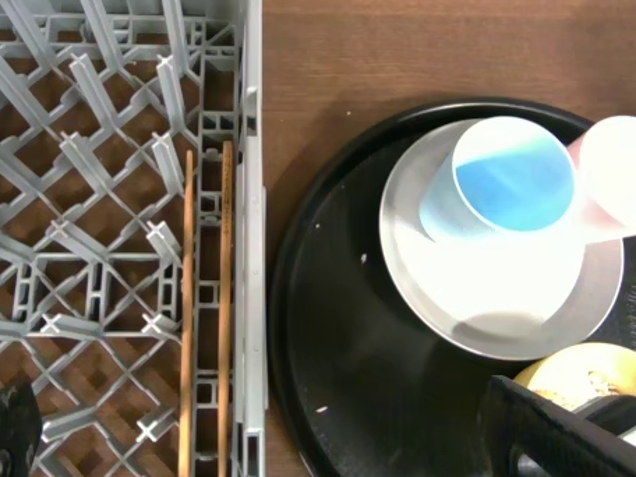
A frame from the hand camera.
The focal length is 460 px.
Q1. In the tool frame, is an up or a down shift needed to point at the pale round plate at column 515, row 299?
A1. Down

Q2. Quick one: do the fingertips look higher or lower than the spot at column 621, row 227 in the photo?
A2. Lower

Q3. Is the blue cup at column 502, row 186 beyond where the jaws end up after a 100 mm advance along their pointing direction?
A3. Yes

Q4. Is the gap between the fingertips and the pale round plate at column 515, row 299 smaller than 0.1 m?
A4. No

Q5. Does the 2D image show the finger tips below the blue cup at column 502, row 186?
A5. Yes

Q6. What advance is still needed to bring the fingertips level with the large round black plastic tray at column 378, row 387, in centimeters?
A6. Approximately 17.5 cm

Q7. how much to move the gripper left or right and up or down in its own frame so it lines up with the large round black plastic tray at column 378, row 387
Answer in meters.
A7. 0.083 m to the right, then 0.163 m down

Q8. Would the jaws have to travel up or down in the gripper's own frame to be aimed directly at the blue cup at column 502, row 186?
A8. Down

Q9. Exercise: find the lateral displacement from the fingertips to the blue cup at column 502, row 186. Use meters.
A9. 0.164 m to the right

